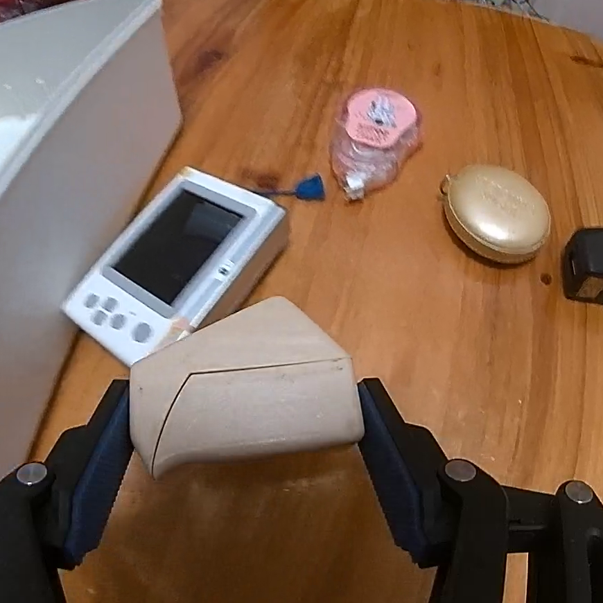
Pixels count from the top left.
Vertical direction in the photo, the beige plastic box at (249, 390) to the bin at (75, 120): up.
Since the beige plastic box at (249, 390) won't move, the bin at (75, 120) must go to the right in the image to meet it.
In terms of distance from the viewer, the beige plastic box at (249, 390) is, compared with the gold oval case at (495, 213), closer.
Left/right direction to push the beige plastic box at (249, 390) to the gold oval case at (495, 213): right.
